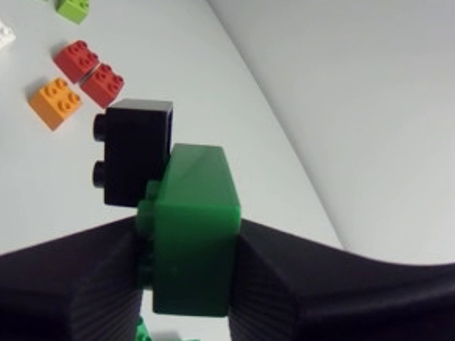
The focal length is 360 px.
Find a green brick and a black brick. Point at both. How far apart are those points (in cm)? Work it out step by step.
Green brick: at (190, 196), depth ≈ 8.2 cm
Black brick: at (131, 153), depth ≈ 10.7 cm
Offset across the image ≈ 2.0 cm
Depth offset = 10.7 − 8.2 = 2.5 cm
Distance = √(offset across the image² + depth offset²) = √(2.0² + 2.5²) = 3.2 cm
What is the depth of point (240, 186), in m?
0.461
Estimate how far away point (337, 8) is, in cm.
66.6
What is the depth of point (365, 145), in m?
0.653
